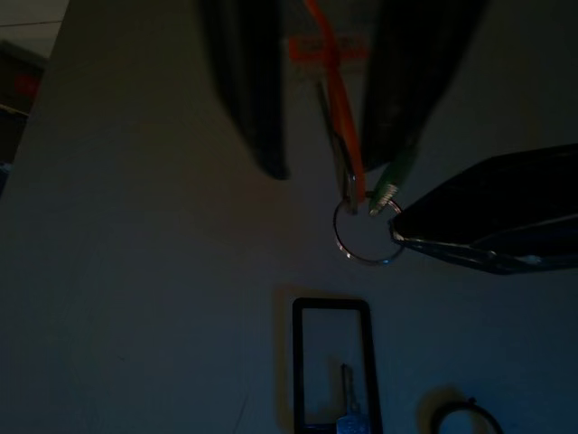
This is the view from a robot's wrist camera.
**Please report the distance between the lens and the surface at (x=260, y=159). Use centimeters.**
~8.4 centimeters

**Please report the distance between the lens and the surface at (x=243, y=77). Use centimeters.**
~6.8 centimeters

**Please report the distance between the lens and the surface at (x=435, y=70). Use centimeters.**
~7.0 centimeters

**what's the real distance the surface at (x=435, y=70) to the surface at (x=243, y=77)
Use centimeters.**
~3.6 centimeters

